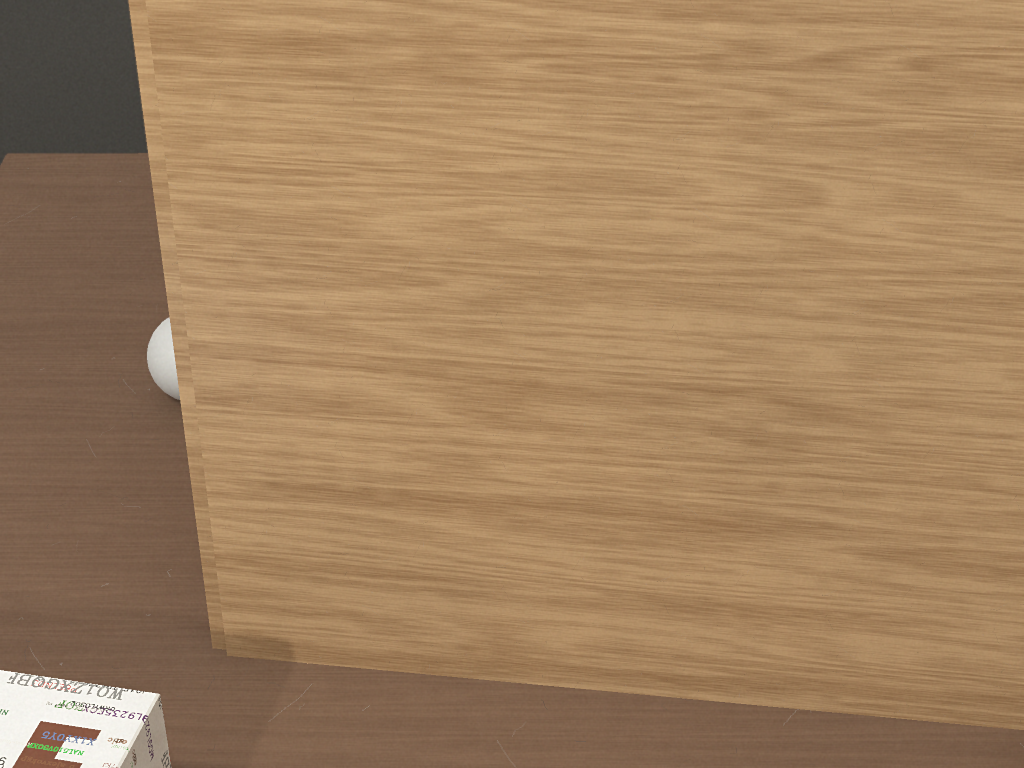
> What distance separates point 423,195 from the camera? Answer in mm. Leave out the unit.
644
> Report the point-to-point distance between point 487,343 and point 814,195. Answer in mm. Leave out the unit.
125
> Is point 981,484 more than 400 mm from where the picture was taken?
Yes
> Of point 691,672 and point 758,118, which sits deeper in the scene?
point 691,672
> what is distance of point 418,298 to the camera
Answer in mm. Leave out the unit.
666
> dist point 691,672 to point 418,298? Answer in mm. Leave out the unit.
186
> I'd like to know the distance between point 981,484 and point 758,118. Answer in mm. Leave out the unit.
158
